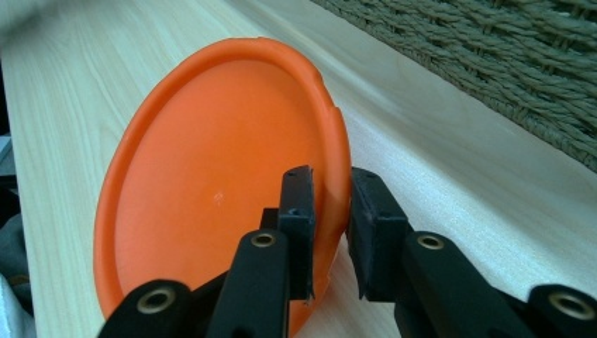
| the surface at (389, 279) depth | 2.8in |
| the surface at (168, 133) depth estimate | 7.0in |
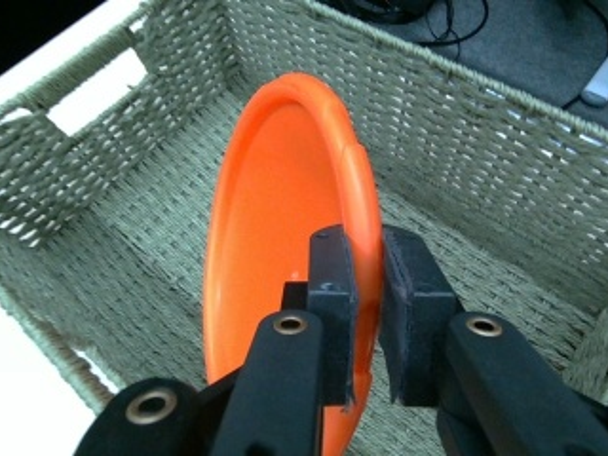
| the surface at (607, 236) depth | 10.0in |
| the surface at (272, 59) depth estimate | 14.3in |
